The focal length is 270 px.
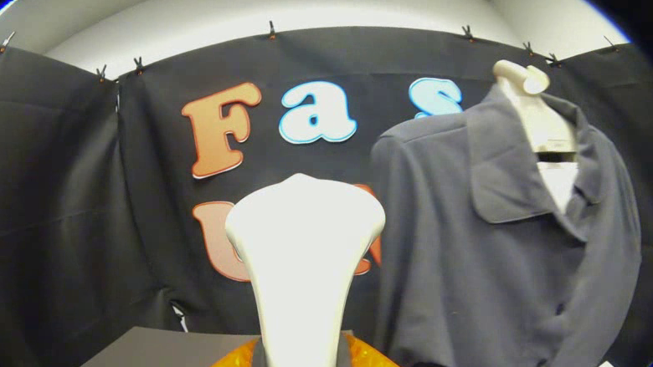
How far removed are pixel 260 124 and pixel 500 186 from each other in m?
0.783

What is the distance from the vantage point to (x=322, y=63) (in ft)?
2.871

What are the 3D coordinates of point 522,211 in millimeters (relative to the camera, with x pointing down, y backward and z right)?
(23, -212, 195)

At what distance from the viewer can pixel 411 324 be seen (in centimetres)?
20.9

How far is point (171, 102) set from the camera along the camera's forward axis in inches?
32.46

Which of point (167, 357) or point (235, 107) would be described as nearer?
point (167, 357)

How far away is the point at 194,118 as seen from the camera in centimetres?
84.0

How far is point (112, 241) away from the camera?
26.08 inches

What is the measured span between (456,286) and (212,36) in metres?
1.184

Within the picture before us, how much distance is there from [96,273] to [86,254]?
0.265 ft

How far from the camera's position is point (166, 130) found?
2.705 feet

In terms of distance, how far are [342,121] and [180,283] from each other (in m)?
0.893

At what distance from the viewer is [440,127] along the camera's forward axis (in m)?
0.259

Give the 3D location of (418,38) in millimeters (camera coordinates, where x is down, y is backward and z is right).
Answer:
(-689, -892, 383)

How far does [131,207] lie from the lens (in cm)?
76.6

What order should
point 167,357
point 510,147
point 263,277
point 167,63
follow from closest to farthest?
point 263,277 < point 510,147 < point 167,357 < point 167,63

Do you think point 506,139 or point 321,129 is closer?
point 506,139

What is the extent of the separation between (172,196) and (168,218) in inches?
3.78

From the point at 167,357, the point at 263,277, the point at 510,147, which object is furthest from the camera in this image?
the point at 167,357

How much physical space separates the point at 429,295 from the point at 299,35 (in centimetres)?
103.1

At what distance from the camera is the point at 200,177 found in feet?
2.797

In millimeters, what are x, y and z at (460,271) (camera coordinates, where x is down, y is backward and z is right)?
(89, -218, 129)

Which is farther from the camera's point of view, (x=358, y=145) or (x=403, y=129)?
(x=358, y=145)
